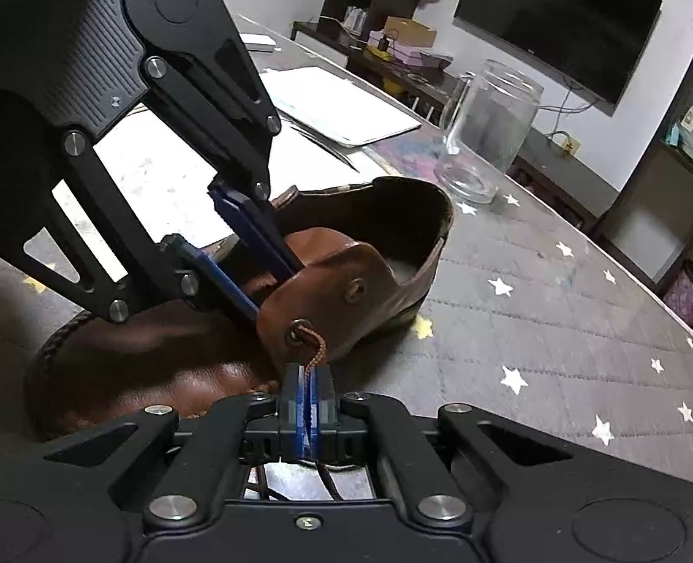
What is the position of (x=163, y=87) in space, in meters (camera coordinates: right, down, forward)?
(-0.060, -0.064, 0.134)

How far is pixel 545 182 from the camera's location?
177.1cm

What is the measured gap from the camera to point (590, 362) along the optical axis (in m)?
0.34

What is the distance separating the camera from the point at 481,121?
0.43m

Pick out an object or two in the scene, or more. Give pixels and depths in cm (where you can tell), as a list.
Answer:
- brown lace [318,348]
- starred table cover [584,321]: 38.5 cm
- glass jar [489,131]
- brown shoe [198,345]: 18.0 cm

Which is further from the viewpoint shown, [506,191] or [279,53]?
[279,53]

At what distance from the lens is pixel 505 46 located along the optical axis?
2.12m

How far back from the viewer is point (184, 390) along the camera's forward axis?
0.17 metres

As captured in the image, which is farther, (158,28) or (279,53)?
(279,53)

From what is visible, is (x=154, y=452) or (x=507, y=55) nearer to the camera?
(x=154, y=452)

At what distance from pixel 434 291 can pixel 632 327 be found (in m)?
0.24

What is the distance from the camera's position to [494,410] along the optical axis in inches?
10.86

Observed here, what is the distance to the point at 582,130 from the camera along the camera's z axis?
6.614 feet

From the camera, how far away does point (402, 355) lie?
28.7 centimetres

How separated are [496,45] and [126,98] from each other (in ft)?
8.29

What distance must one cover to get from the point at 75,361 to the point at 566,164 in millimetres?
2212

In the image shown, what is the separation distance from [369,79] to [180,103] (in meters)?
2.38

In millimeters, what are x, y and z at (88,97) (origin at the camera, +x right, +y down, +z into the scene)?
(-77, -55, 113)
